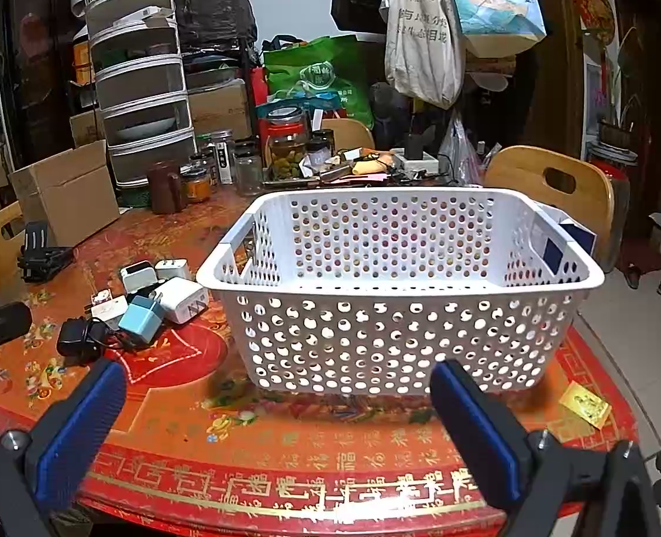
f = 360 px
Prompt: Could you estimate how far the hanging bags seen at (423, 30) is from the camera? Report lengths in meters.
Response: 0.843

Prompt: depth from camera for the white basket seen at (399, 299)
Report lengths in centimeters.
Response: 22.6

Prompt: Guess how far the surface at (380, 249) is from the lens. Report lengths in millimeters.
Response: 435

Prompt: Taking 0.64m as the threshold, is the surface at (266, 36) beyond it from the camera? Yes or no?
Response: Yes.

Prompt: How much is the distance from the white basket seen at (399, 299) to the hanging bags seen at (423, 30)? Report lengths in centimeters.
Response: 95.5

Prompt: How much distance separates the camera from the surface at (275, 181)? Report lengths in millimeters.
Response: 872

